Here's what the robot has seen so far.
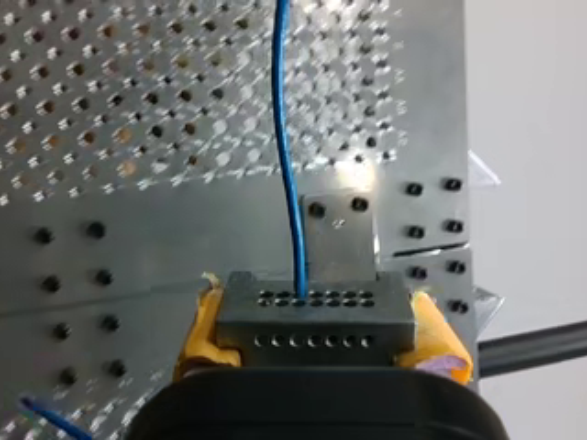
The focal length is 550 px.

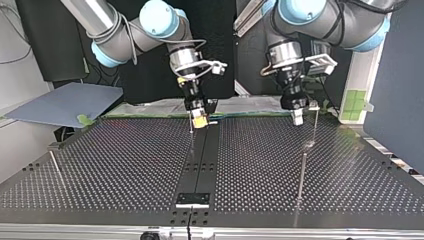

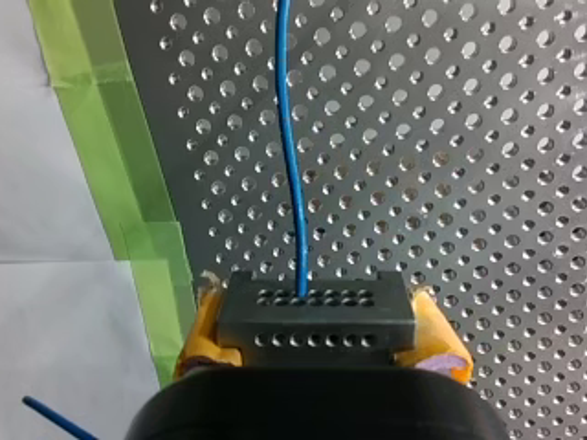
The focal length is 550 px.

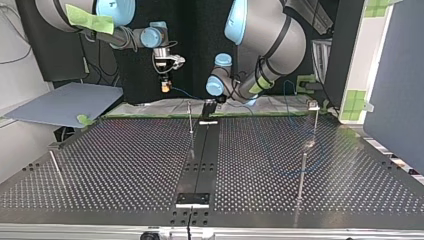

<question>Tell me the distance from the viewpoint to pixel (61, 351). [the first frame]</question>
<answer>It's roughly 35.0 centimeters from the lens.</answer>
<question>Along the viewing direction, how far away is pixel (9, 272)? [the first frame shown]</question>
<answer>Estimated at 33.8 centimeters.</answer>
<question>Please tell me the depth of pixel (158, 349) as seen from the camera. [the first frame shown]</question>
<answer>It's 36.2 centimeters away.</answer>
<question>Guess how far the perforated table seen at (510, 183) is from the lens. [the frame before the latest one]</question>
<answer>The depth is 33.7 centimeters.</answer>
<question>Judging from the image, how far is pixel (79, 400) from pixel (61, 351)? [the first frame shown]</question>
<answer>~3.5 centimeters</answer>
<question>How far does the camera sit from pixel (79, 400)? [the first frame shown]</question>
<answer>That's 35.6 centimeters.</answer>
